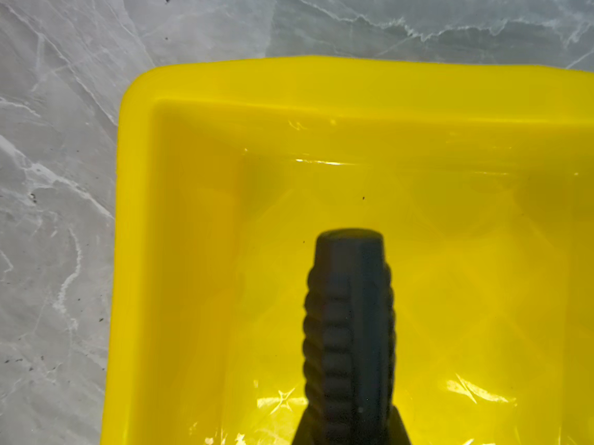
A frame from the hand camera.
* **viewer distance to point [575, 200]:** 13.7 centimeters
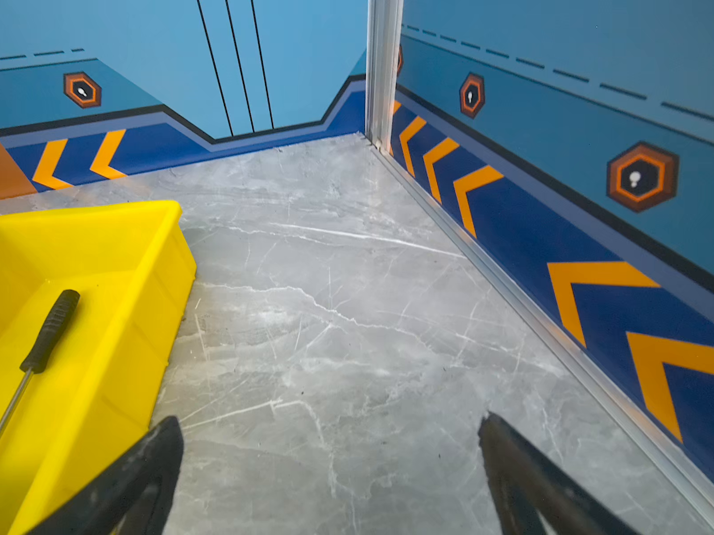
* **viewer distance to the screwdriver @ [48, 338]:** 22.8 centimeters
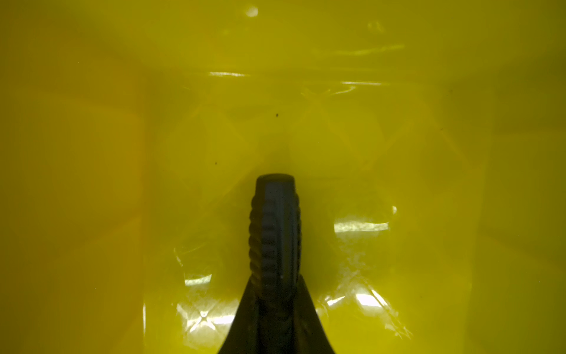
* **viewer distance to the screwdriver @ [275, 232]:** 6.8 centimeters
